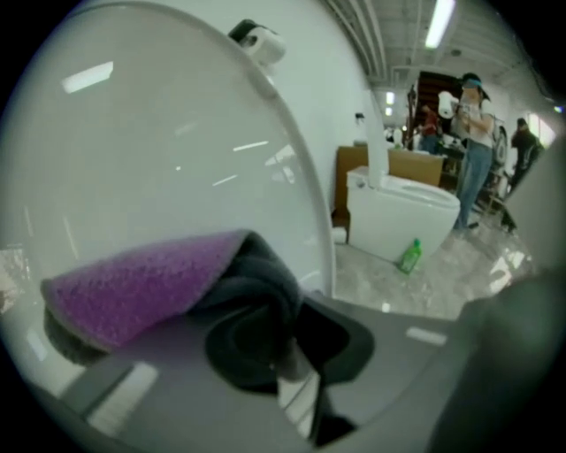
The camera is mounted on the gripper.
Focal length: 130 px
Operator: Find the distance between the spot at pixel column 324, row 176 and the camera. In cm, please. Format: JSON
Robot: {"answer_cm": 85.1}
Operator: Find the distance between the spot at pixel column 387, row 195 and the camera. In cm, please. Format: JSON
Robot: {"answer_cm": 56.3}
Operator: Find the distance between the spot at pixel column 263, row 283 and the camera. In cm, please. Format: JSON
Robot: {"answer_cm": 8.5}
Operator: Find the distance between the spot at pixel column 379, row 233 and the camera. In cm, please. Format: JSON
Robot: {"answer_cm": 68.7}
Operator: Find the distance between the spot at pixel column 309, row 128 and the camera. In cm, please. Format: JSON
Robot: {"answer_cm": 59.6}
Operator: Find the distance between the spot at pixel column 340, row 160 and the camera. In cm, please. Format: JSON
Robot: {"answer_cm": 94.8}
